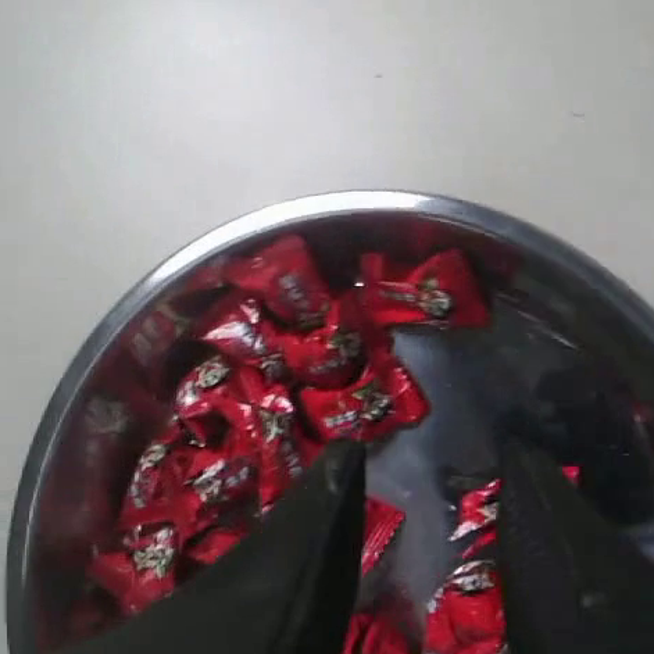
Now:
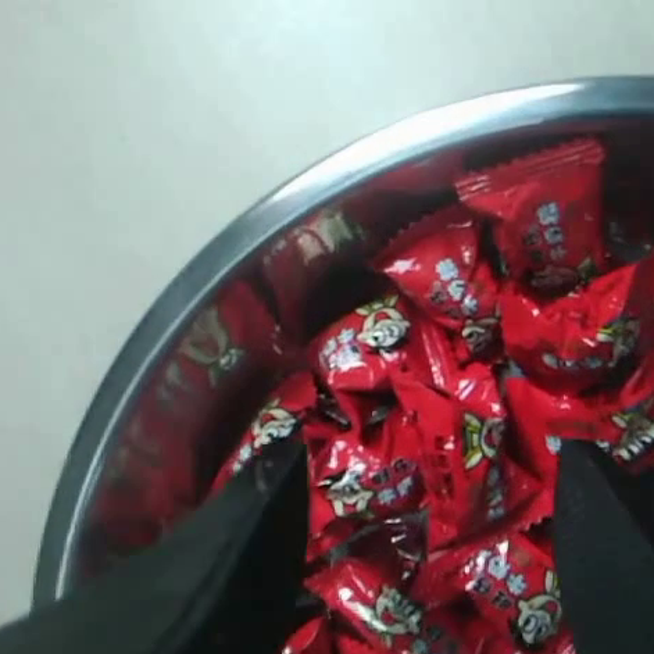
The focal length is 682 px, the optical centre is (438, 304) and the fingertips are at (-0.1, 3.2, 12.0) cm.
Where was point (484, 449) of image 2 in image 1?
[275, 429]
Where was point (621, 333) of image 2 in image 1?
[342, 342]
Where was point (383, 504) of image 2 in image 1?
[231, 487]
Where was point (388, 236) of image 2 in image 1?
[205, 317]
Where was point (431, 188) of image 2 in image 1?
[218, 281]
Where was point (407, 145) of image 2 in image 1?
[195, 257]
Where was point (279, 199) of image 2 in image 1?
[126, 304]
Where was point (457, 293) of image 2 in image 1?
[250, 341]
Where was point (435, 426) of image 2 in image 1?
[244, 424]
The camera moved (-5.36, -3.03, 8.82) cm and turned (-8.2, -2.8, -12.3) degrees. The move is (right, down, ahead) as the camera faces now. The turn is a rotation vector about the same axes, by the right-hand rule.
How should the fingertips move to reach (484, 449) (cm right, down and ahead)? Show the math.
Match in image 1: (275, 429)
Lens distortion: small
With the camera's turn undone = (275, 429) rotated by (8.2, 2.8, 12.3) degrees = (299, 297)
Parallax in x = 299 − 484 = -185 px
Pixels from centre = 299 − 438 = -139 px
Depth = (focal length × move right − pixels from centre × move ahead) / parallax = (682 × (-5.36) − (-139) × 8.82) / (-185) = (-3655.52 − (-1225.98)) / (-185) = -2429.54 / (-185) = 13.1 cm
Right of the camera = (x − centre x) × depth / focal length = (484 − 438) × 13.1 / 682 = 0.9 cm
Down from the camera = (y − centre y) × depth / focal length = (449 − 304) × 13.1 / 682 = 2.8 cm
Offset = (right, down, depth) − fingertips = (0.9, 2.8, 13.1) − (-0.1, 3.2, 12.0) = (1.0, -0.4, 1.1) cm
Between the fingers? maybe
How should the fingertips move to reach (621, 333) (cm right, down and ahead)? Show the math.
Match in image 1: (342, 342)
Lens distortion: small
With the camera's turn undone = (342, 342) rotated by (8.2, 2.8, 12.3) degrees = (380, 227)
Parallax in x = 380 − 621 = -241 px
Pixels from centre = 380 − 438 = -58 px
Depth = (focal length × move right − pixels from centre × move ahead) / parallax = (682 × (-5.36) − (-58) × 8.82) / (-241) = (-3655.52 − (-511.56)) / (-241) = -3143.96 / (-241) = 13.0 cm
Right of the camera = (x − centre x) × depth / focal length = (621 − 438) × 13.0 / 682 = 3.5 cm
Down from the camera = (y − centre y) × depth / focal length = (333 − 304) × 13.0 / 682 = 0.6 cm
Offset = (right, down, depth) − fingertips = (3.5, 0.6, 13.0) − (-0.1, 3.2, 12.0) = (3.6, -2.6, 1.0) cm
Between the fingers? no
